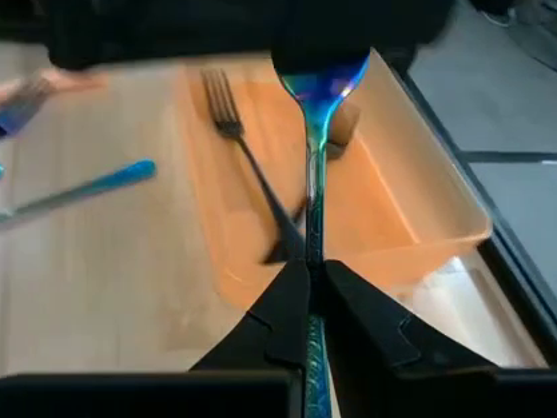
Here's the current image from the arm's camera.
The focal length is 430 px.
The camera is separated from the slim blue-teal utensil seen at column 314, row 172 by 0.110 m.
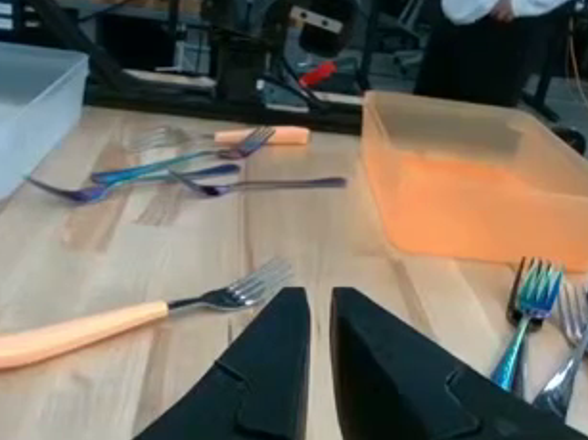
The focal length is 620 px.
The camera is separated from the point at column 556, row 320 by 0.400 m.
